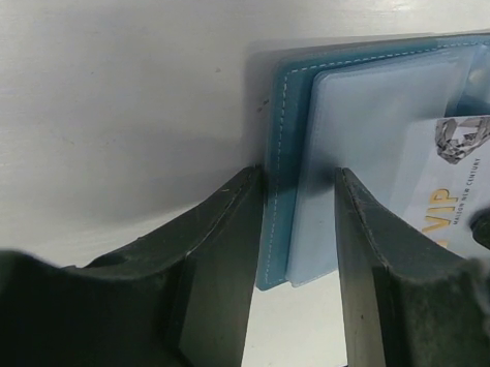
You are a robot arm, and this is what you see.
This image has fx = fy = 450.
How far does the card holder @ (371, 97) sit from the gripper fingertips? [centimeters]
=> roughly 3.5 cm
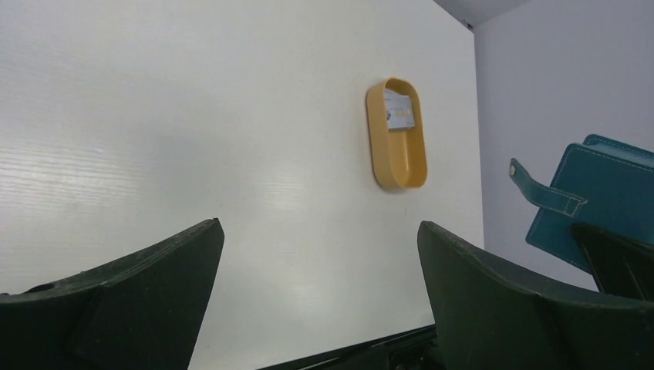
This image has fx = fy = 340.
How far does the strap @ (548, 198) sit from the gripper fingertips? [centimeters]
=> roughly 22.2 cm
